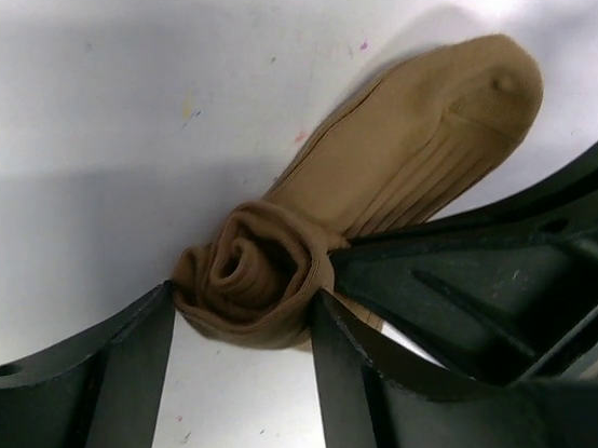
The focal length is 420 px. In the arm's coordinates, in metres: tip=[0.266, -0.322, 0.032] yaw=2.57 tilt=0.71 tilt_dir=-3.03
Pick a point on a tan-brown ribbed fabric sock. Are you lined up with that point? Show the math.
Tan-brown ribbed fabric sock: pixel (246, 286)
Where the gripper would land if lowered vertically: (241, 295)
Error right in the picture ≈ -0.001 m
Error up in the picture ≈ 0.008 m
Picture right, in the arm's axes = (cos(yaw), sin(yaw)) = (cos(2.57), sin(2.57)) = (-0.841, 0.541)
Picture up, in the arm's axes = (-sin(yaw), cos(yaw)) = (-0.541, -0.841)
Move = error right × picture right + error up × picture up = -0.001 × (-0.841, 0.541) + 0.008 × (-0.541, -0.841) = (-0.003, -0.007) m
New position = tip + move = (0.266, -0.322) + (-0.003, -0.007) = (0.263, -0.329) m
Length of the move = √((-0.003)² + (-0.007)²) = 0.008 m
Lined up (within 0.02 m)? 0.008 < 0.02, so yes
